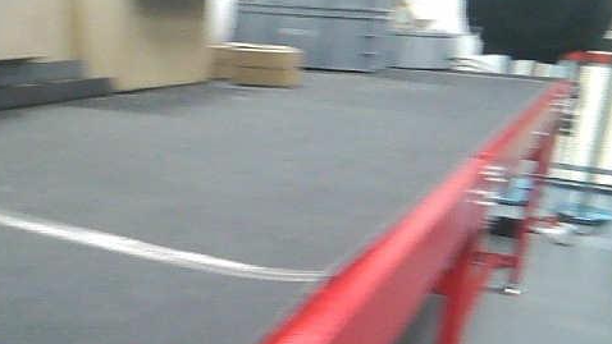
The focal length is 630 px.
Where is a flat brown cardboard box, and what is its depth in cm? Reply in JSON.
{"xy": [256, 65], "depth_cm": 183.1}
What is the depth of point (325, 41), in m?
2.417
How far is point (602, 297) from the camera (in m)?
2.865
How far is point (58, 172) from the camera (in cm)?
78.2
